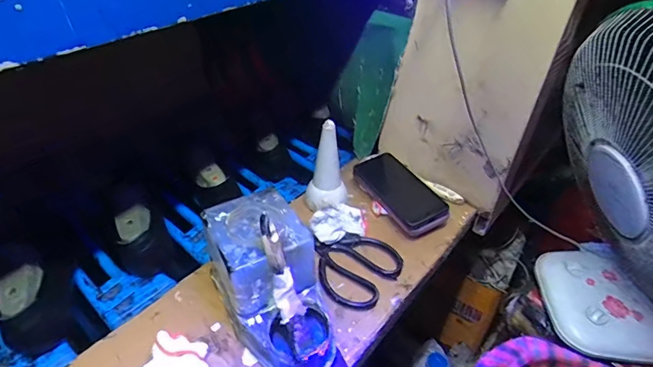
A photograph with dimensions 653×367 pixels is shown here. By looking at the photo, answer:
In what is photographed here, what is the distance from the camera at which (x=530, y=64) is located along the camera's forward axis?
0.495 metres

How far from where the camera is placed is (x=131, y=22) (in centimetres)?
31.1

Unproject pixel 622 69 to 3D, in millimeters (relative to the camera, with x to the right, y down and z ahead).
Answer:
(330, -127, 456)

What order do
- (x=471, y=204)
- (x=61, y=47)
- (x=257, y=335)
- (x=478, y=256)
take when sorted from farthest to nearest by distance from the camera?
(x=478, y=256), (x=471, y=204), (x=257, y=335), (x=61, y=47)

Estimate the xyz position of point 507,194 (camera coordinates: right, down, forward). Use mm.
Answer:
(278, 16, 628)

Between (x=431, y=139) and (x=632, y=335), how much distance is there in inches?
17.48

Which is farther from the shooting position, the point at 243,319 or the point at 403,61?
the point at 403,61

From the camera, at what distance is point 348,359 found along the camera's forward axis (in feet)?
1.520

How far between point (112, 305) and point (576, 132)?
0.695 meters

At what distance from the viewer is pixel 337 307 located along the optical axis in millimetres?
508

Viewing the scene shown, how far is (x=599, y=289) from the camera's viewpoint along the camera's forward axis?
706mm

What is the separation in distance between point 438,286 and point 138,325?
0.785 meters

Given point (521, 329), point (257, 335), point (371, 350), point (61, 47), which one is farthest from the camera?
point (521, 329)

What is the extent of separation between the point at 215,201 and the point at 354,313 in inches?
12.59

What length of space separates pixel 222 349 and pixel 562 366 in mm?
360

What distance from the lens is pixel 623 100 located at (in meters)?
0.464

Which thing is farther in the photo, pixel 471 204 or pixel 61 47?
pixel 471 204

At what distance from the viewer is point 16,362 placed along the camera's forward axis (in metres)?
0.477

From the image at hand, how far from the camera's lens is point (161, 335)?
44.6cm

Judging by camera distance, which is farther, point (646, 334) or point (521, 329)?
point (521, 329)

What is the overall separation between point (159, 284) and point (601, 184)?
61.9 centimetres

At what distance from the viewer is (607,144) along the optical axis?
1.677 feet

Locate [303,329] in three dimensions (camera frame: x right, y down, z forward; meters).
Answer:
(-0.024, 0.152, 0.424)
